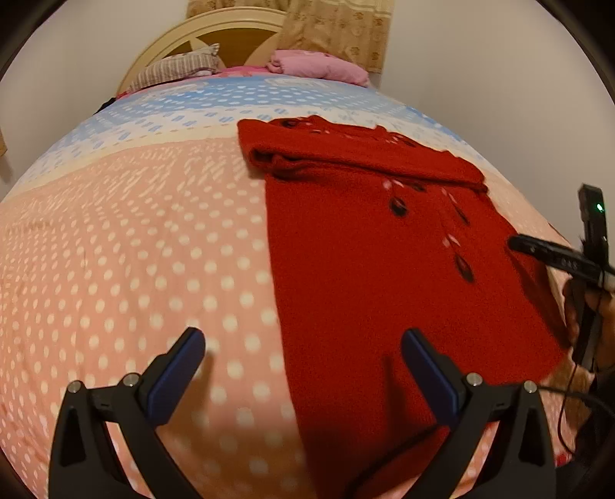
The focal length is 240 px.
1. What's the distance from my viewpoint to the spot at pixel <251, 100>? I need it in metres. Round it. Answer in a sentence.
The distance between the lens and the spot at pixel <251, 100> is 0.50 metres.
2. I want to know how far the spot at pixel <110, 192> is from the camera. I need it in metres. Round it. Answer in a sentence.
The distance from the camera to the spot at pixel <110, 192> is 0.21 metres.
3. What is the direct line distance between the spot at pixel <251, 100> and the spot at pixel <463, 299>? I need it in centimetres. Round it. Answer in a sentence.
The spot at pixel <251, 100> and the spot at pixel <463, 299> sit about 63 centimetres from each other.
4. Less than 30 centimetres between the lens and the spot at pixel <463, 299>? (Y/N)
Y
